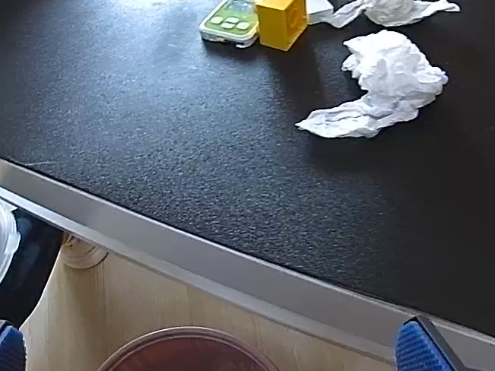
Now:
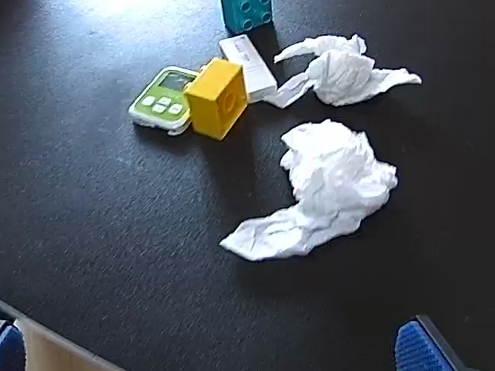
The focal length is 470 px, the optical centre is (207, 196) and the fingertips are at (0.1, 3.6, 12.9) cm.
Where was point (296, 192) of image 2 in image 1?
[362, 81]
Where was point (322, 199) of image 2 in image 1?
[386, 85]
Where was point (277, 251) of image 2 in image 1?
[349, 131]
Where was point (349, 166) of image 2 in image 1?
[407, 60]
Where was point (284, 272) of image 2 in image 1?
[355, 151]
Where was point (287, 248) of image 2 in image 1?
[357, 128]
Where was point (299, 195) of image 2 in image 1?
[365, 82]
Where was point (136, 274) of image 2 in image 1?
[216, 155]
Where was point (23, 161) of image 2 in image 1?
[94, 73]
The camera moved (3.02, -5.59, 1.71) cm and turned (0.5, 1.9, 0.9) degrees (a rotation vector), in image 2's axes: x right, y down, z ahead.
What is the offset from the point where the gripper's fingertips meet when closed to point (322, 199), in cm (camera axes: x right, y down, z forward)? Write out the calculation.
Match in image 1: (386, 85)
Lens distortion: too large to triangulate
Depth by eye ≈ 20.2 cm
Right of the camera ≈ 5.1 cm
Down from the camera ≈ 0.2 cm
Offset = (right, down, depth) − fingertips = (5.1, 0.2, 20.2) − (0.1, 3.6, 12.9) = (5.0, -3.4, 7.3) cm
Between the fingers? no
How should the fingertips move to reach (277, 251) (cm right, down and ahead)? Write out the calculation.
Match in image 1: (349, 131)
Lens distortion: small
Corrected for the turn = (349, 131) rotated by (-0.5, -1.9, -0.9) degrees = (331, 134)
Parallax in y = 134 − 251 = -117 px
Pixels from centre = 134 − 196 = -62 px
Depth = (focal length × move down − pixels from centre × move ahead) / parallax = (470 × (-5.59) − (-62) × 1.71) / (-117) = (-2627.3 − (-106.02)) / (-117) = -2521.28 / (-117) = 21.5 cm
Right of the camera = (x − centre x) × depth / focal length = (277 − 207) × 21.5 / 470 = 3.2 cm
Down from the camera = (y − centre y) × depth / focal length = (251 − 196) × 21.5 / 470 = 2.5 cm
Offset = (right, down, depth) − fingertips = (3.2, 2.5, 21.5) − (0.1, 3.6, 12.9) = (3.1, -1.1, 8.6) cm
Between the fingers? no
